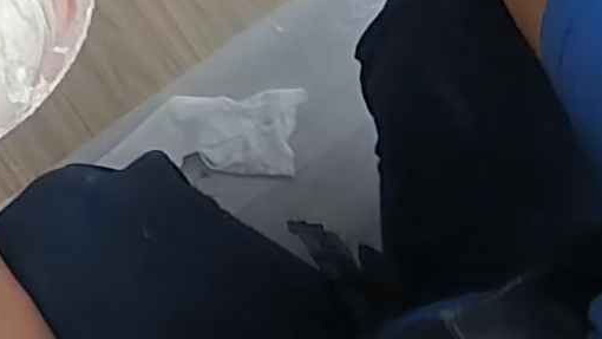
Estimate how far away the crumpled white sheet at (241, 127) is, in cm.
74.5
